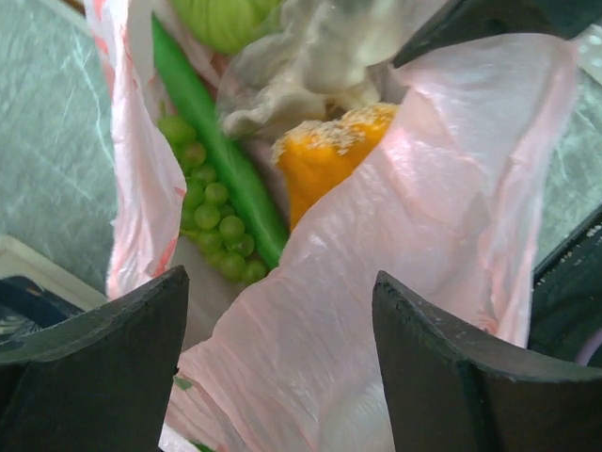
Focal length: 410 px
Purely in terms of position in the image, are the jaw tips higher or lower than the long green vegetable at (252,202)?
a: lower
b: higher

a: lower

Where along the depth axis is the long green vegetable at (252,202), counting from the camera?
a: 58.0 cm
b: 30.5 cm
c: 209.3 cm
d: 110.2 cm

b: 30.5 cm

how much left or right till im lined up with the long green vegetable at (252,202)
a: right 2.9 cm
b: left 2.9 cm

b: left 2.9 cm

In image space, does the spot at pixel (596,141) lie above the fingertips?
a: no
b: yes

b: yes

